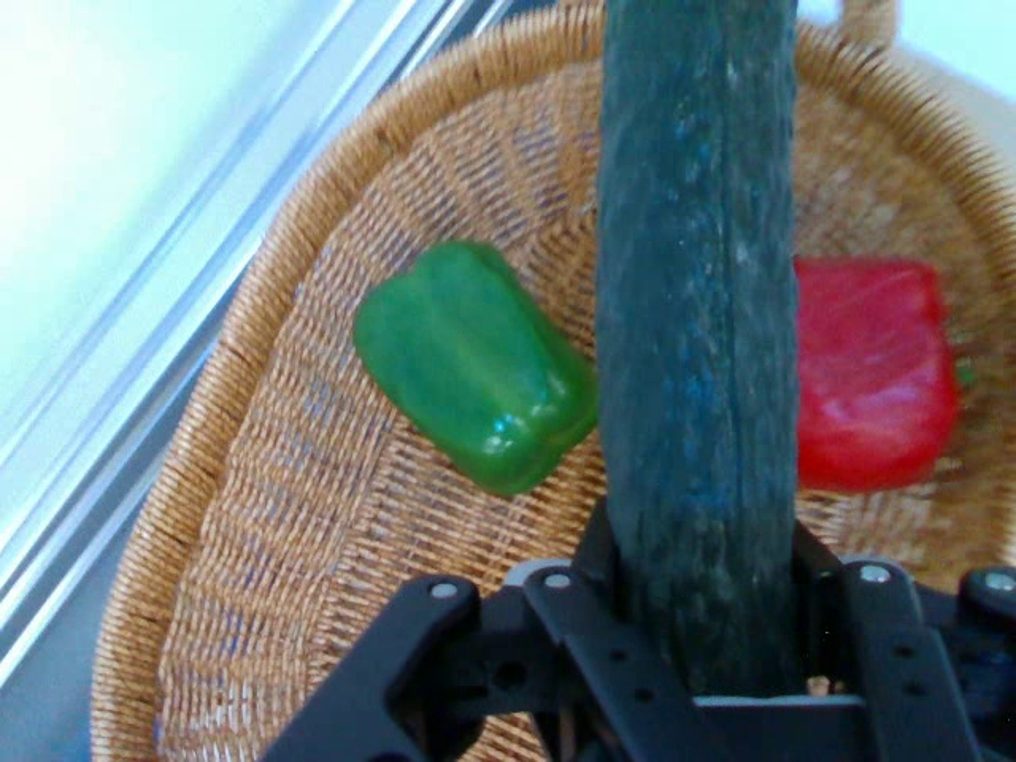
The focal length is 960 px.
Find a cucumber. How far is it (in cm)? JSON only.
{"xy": [699, 318], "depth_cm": 14.4}
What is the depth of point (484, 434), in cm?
31.6
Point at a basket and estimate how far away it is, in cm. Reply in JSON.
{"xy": [272, 526], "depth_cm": 36.3}
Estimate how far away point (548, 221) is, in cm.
39.0
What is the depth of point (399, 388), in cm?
32.2
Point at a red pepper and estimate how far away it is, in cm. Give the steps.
Pixel: (873, 373)
Edge pixels: (877, 257), (879, 488)
Size in the image = sqrt((879 - 877)^2 + (488 - 257)^2) = 231 px
Real size: about 7.0 cm
Depth = focal length * real size / size in the image = 960 * 7.0 / 231 = 29.1 cm
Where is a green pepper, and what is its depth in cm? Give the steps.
Pixel: (478, 365)
Edge pixels: (399, 274), (558, 462)
Size in the image = sqrt((558 - 399)^2 + (462 - 274)^2) = 246 px
Real size: about 8.6 cm
Depth = focal length * real size / size in the image = 960 * 8.6 / 246 = 33.6 cm
